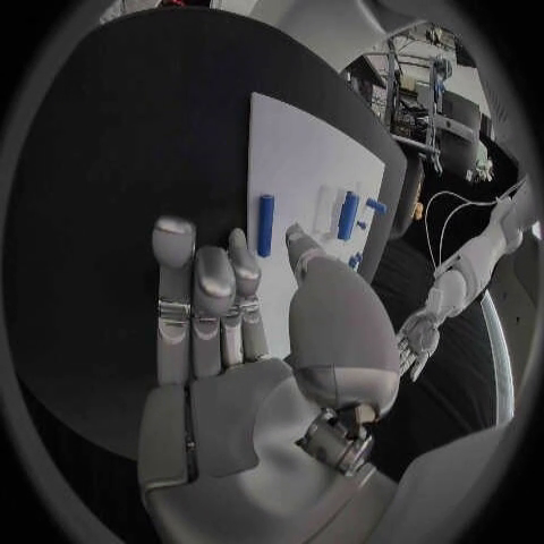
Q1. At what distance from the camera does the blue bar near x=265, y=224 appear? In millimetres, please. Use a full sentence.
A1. The camera sees the blue bar near x=265, y=224 at a depth of 143 millimetres.

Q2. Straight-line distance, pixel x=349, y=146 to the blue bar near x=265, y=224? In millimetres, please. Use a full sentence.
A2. A string stretched from pixel x=349, y=146 to the blue bar near x=265, y=224 would measure 179 millimetres.

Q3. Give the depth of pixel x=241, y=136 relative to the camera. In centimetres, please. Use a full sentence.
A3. Pixel x=241, y=136 is at a depth of 11.1 centimetres.

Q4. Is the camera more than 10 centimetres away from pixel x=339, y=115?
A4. yes

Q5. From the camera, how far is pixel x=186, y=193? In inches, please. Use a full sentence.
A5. The estimated depth of pixel x=186, y=193 from the camera is 4.3 inches.

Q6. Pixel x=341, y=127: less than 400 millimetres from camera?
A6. yes

